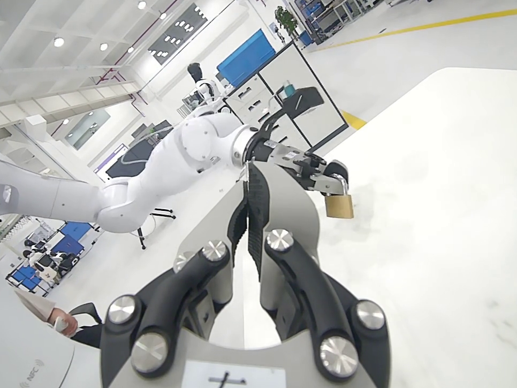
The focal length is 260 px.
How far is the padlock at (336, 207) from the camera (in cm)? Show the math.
Real size ≈ 3.9 cm
Edge pixels: (326, 208), (352, 206)
Size in the image = sqrt((352 - 326)^2 + (208 - 206)^2) = 26 px
Distance = focal length * real size / size in the image = 260 * 3.9 / 26 = 39.0 cm
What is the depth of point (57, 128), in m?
5.909
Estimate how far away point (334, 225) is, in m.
0.436
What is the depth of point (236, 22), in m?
6.142
